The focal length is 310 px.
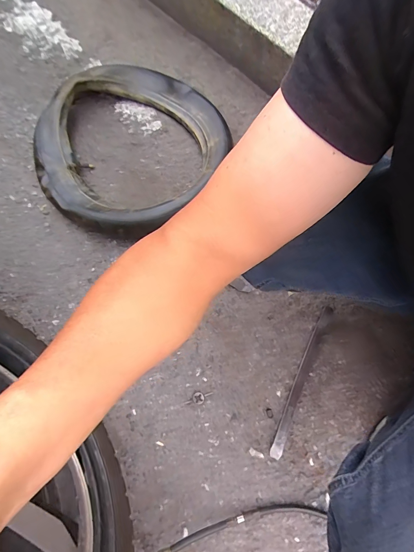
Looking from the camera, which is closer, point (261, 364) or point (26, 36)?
point (261, 364)

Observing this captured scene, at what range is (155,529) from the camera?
19.67 inches

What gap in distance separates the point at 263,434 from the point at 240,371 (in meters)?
0.111

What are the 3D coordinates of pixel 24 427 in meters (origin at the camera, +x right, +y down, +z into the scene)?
(-0.094, 0.079, 0.161)

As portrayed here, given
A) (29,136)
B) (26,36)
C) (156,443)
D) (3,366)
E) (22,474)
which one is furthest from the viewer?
(26,36)

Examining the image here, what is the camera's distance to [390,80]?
0.565 feet

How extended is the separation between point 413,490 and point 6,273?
0.683 meters

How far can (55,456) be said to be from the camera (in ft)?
0.585

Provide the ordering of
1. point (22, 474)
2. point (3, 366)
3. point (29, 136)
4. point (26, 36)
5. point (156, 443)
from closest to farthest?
point (22, 474) < point (3, 366) < point (156, 443) < point (29, 136) < point (26, 36)

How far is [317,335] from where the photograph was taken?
1.940 feet

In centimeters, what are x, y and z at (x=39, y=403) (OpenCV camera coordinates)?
(-9.1, 6.9, 17.0)

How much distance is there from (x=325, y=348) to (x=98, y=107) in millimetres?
721

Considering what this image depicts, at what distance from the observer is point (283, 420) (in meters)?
0.547

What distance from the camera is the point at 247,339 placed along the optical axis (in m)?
0.595

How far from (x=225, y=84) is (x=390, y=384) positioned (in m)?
0.761

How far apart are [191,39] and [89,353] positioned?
2.937ft

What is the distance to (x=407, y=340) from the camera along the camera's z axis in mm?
596

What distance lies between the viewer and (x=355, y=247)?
0.993 feet

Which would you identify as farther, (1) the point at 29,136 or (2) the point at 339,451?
(1) the point at 29,136

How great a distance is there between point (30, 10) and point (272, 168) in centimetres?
96.1

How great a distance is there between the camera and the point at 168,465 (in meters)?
0.523

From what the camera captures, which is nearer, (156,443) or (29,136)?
(156,443)

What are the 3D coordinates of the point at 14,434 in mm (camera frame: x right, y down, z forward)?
(-98, 80, 158)
